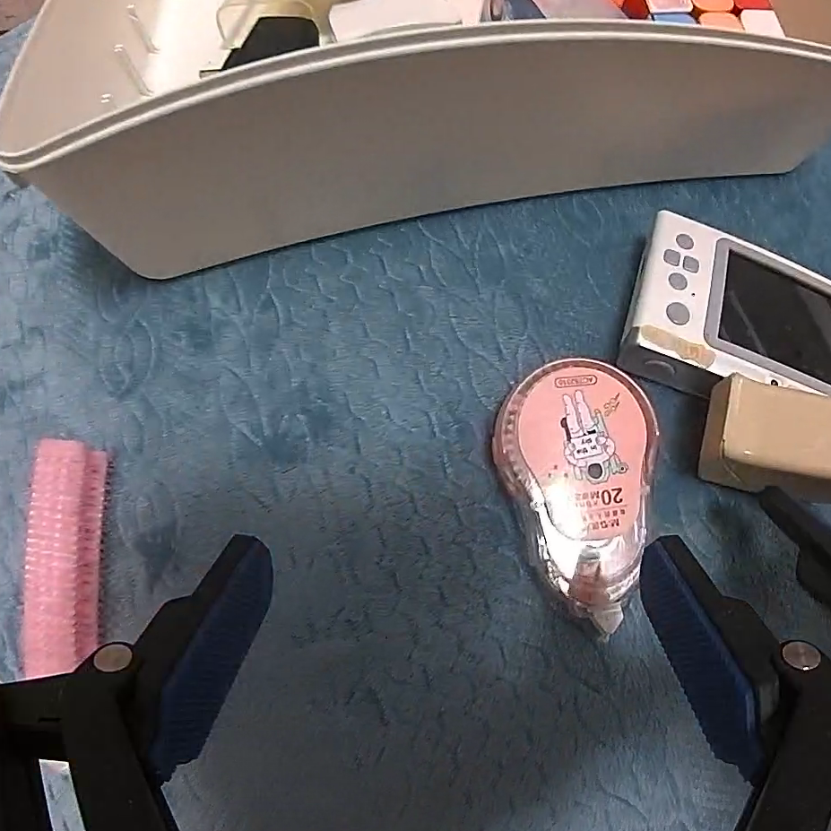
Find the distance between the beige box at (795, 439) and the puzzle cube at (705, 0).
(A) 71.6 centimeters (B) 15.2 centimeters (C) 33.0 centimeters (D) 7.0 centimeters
(B)
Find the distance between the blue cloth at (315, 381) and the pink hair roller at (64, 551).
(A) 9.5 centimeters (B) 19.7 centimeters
(A)
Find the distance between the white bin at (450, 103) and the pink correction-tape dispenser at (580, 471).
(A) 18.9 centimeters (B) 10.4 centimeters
(B)
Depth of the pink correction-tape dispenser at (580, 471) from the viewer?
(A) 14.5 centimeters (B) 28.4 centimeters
(A)
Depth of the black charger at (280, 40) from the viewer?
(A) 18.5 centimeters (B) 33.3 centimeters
(A)
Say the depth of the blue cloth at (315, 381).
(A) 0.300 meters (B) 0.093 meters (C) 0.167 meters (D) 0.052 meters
(C)
